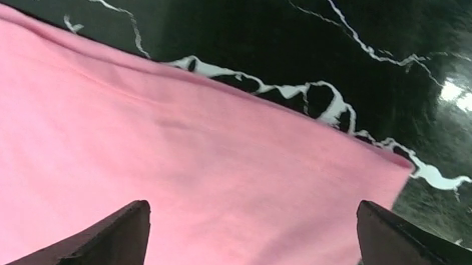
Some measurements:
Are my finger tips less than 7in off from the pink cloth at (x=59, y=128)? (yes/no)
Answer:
yes
